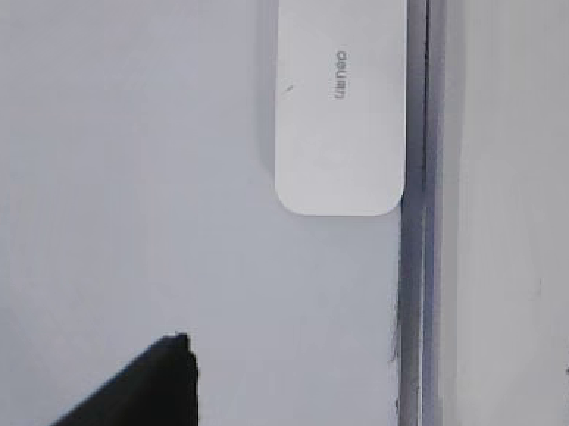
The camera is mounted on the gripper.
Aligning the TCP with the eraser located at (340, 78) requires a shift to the left.
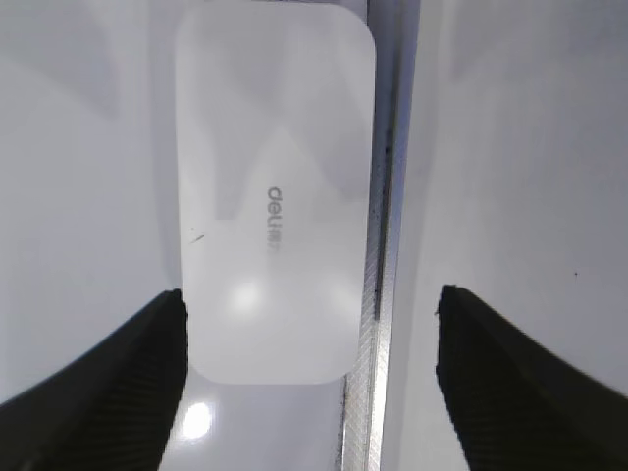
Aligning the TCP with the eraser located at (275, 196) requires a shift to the left.
